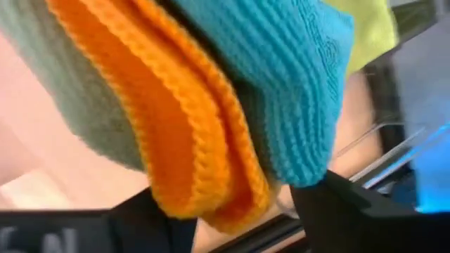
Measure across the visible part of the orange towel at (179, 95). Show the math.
True size ≈ 2.7 cm
Edge pixels: (131, 122), (221, 73)
Size in pixels = √((221 - 131)² + (122 - 73)²) = 102 px
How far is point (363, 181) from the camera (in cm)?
27.5
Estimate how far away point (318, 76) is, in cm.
6.3
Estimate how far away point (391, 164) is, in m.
0.285
